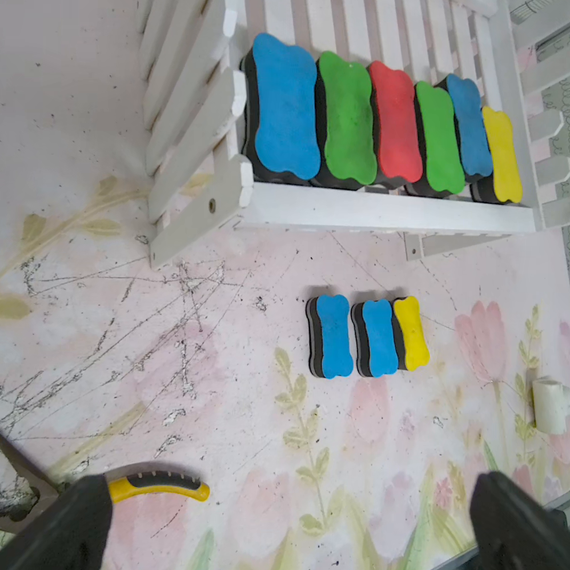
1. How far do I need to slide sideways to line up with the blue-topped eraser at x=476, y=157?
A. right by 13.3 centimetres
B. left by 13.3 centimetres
A
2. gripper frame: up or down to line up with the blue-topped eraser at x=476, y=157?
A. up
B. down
A
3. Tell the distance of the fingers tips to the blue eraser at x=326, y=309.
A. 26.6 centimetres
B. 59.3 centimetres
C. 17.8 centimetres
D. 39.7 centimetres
A
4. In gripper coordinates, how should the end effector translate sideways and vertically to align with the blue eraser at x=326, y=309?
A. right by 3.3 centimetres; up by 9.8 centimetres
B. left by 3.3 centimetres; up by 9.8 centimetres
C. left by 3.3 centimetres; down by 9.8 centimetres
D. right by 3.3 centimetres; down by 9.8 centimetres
D
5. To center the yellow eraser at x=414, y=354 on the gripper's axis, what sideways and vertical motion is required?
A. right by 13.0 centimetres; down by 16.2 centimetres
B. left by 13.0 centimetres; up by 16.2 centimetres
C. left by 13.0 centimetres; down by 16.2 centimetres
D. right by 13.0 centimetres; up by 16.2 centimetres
A
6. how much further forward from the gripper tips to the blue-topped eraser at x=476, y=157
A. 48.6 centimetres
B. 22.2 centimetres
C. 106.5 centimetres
B
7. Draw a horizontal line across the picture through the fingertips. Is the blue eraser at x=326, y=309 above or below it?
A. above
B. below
A
